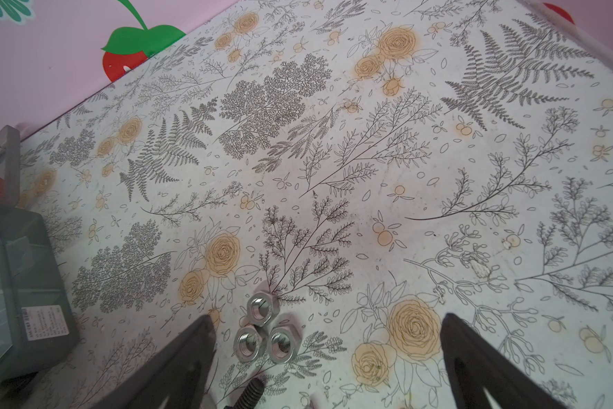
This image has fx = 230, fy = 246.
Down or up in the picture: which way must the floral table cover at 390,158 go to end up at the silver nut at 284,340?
down
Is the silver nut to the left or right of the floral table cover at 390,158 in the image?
left
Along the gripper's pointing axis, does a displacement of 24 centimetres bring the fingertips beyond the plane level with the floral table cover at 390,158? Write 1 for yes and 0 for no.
1
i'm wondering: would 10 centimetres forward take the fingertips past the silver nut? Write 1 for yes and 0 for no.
1
